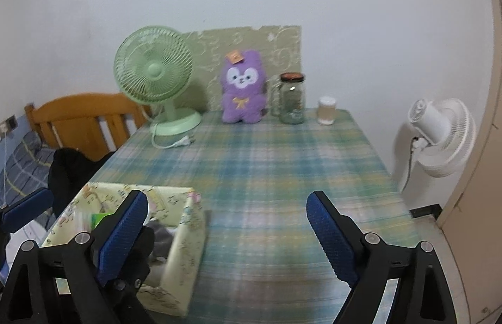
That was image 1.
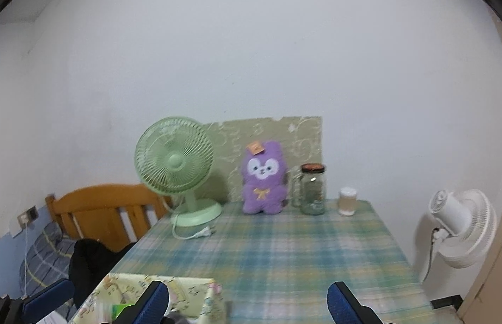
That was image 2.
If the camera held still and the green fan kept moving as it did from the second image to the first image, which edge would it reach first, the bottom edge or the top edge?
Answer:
The top edge
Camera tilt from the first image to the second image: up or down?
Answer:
Up
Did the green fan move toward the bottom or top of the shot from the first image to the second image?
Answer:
Bottom
